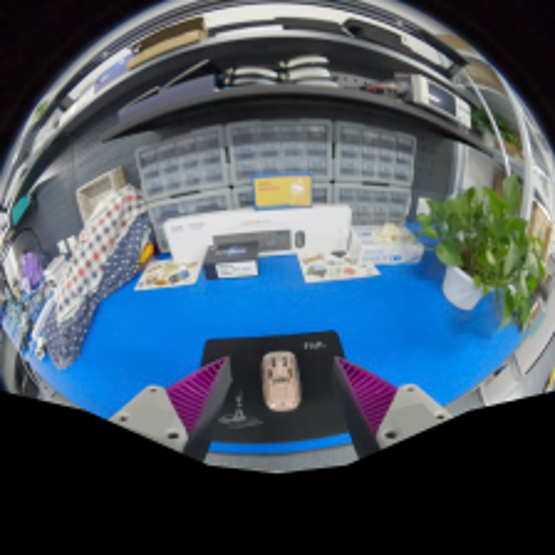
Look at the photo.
* **the surface at (130, 219) distance to camera:** 59 cm
* **the surface at (372, 120) observed depth:** 58 cm
* **more distant of the surface at (434, 377) / the surface at (330, 444):** The surface at (434, 377)
